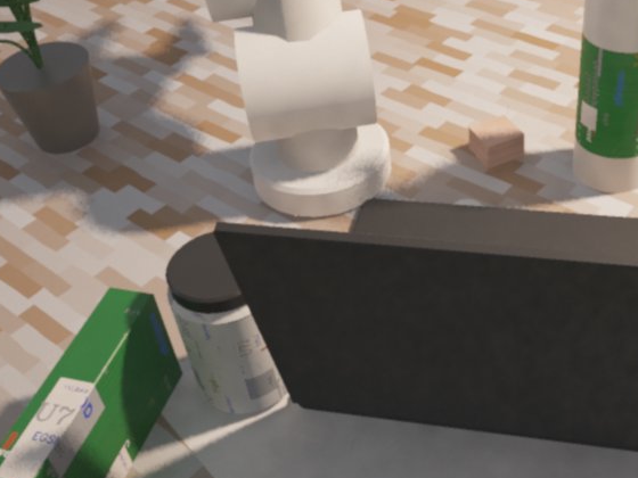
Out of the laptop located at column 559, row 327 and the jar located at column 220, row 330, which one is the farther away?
It would be the jar.
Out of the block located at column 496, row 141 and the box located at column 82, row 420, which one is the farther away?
It would be the block.
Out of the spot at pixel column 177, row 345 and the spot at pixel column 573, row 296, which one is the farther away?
It would be the spot at pixel column 177, row 345.
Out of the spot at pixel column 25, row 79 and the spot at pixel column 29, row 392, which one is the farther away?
It would be the spot at pixel column 25, row 79.
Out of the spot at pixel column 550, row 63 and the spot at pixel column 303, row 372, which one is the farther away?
It would be the spot at pixel column 550, row 63.
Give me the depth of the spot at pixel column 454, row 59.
Roughly 103.3 cm.
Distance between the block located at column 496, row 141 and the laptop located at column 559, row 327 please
I'd say 38.5 cm.
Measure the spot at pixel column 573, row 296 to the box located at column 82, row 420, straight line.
Around 33.1 cm.
